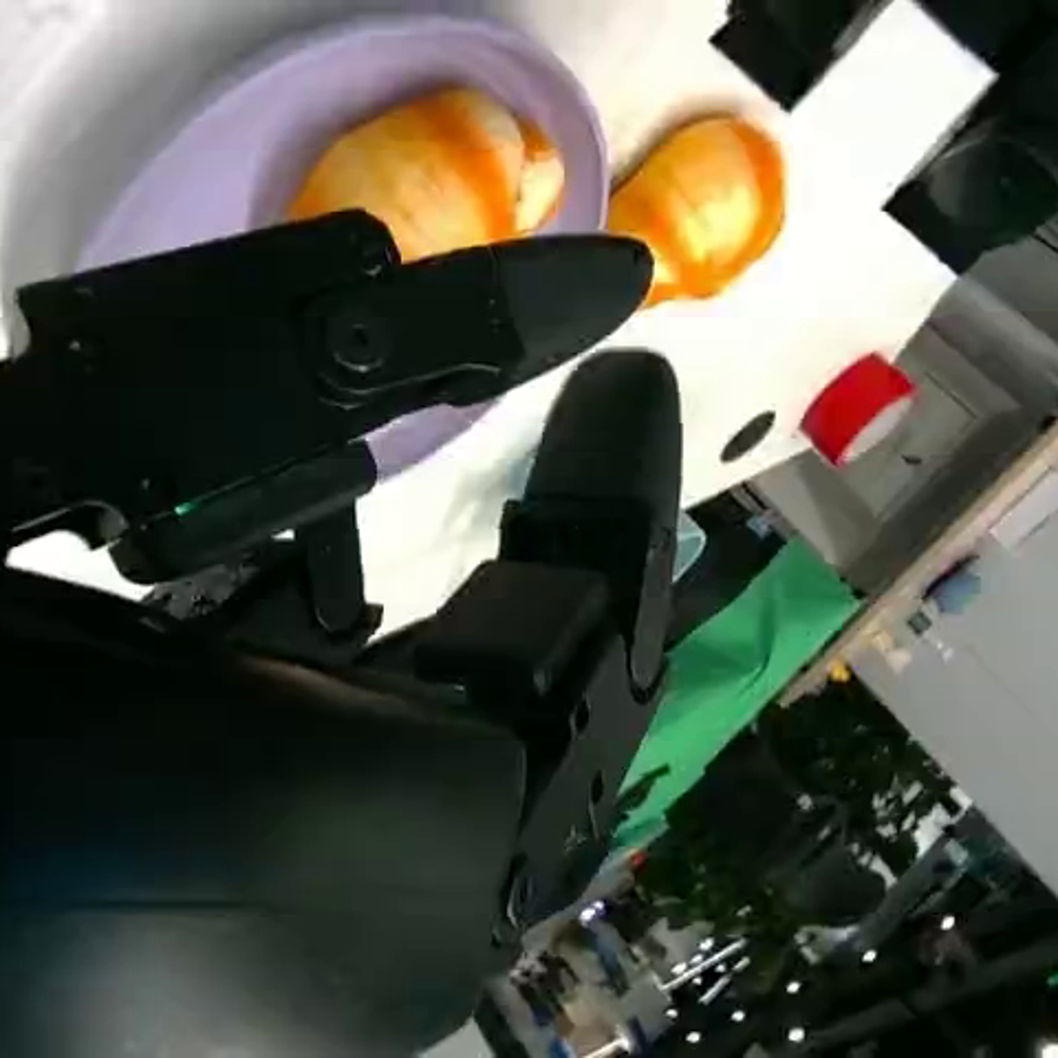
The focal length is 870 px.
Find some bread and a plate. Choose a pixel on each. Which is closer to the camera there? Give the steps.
Bread: pixel (702, 203), depth ≈ 35.4 cm
Plate: pixel (192, 162), depth ≈ 22.9 cm
Compare the depths: 22.9 < 35.4
Closer: plate
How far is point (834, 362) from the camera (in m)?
0.712
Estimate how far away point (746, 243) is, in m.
0.378
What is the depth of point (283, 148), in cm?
24.5
